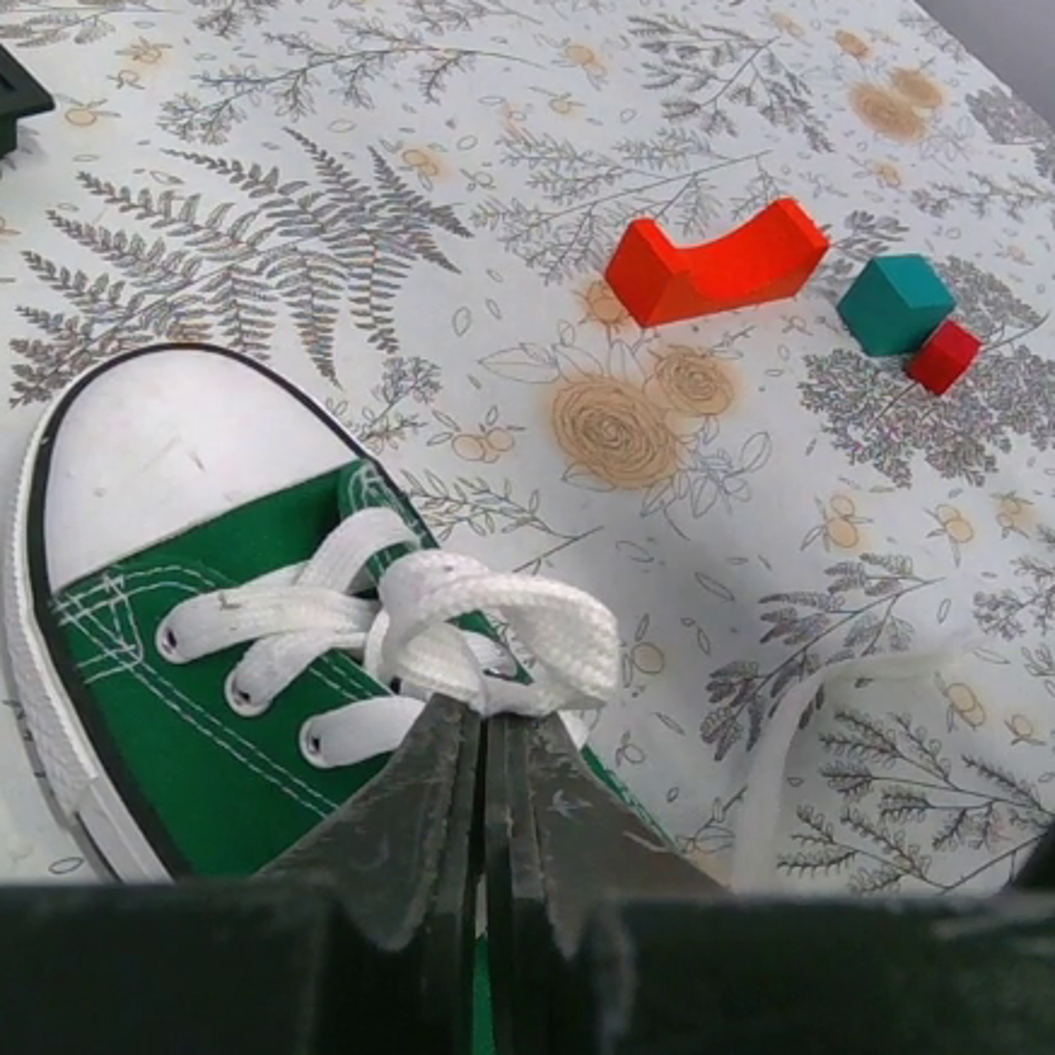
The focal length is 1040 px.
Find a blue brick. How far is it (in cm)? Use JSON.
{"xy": [894, 307], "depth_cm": 36.3}
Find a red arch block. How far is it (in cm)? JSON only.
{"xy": [674, 283], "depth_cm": 33.2}
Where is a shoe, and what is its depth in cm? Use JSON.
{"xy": [240, 602], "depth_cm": 18.7}
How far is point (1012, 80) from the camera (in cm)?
55.0
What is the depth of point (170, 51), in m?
0.345
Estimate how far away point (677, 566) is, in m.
0.294
